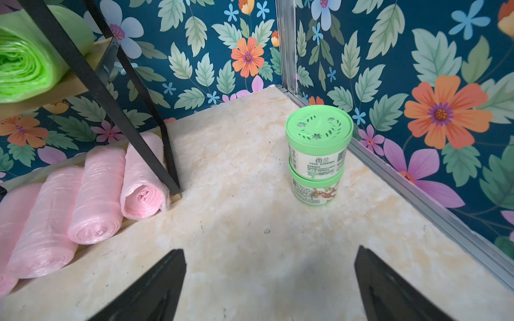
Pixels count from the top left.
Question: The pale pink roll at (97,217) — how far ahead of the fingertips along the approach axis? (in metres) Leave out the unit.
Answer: 0.096

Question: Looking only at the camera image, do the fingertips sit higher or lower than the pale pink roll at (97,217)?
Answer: lower

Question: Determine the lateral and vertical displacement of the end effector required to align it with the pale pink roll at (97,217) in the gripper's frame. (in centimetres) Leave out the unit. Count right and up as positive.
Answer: -20.1, -6.7

